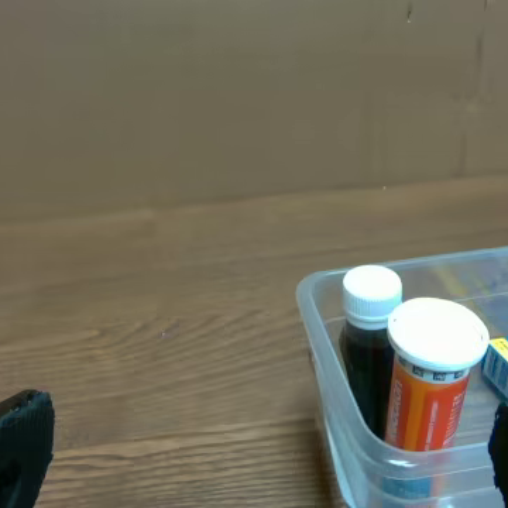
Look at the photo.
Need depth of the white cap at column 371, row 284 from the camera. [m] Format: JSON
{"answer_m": 0.229}
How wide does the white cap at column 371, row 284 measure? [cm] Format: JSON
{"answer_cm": 2.8}
